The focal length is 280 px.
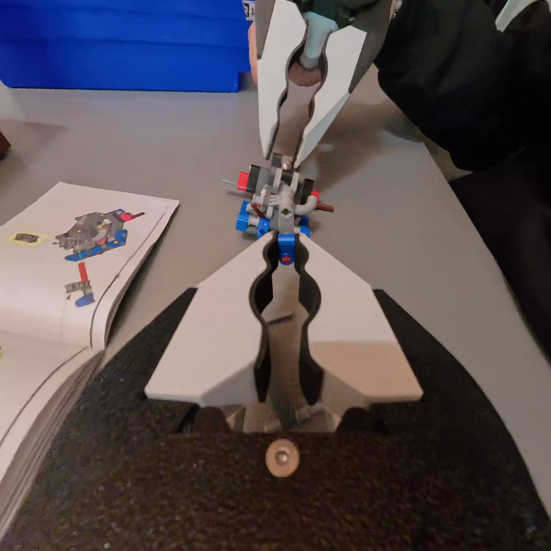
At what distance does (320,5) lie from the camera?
0.188 metres

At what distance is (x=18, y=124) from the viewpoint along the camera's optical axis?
0.290 meters

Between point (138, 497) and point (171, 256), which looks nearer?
point (138, 497)

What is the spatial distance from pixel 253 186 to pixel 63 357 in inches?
6.72

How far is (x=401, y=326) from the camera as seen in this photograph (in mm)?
82

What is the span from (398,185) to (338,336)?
0.257 metres

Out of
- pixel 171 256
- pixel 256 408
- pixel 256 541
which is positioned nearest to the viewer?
pixel 256 541

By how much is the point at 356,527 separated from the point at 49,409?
15.7 centimetres

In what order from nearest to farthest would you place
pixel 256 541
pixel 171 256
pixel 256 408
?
1. pixel 256 541
2. pixel 256 408
3. pixel 171 256

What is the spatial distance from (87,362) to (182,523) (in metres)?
0.147

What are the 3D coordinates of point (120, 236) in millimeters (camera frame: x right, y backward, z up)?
(-115, -213, 30)

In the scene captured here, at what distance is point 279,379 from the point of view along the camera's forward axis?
172 mm

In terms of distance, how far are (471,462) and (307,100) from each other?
41.5 centimetres

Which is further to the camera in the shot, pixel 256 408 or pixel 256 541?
pixel 256 408

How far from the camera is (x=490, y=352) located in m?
0.189

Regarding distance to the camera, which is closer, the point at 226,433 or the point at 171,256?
the point at 226,433

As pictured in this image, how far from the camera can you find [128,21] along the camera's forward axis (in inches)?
11.12

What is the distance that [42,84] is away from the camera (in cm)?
32.6

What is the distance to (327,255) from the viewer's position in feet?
0.378

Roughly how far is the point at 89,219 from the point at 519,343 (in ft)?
1.087

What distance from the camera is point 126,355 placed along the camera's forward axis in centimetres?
7.5

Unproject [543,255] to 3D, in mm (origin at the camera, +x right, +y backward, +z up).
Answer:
(195, -195, 15)

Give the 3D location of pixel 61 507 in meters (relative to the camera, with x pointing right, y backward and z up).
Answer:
(-0.036, -0.050, -0.039)
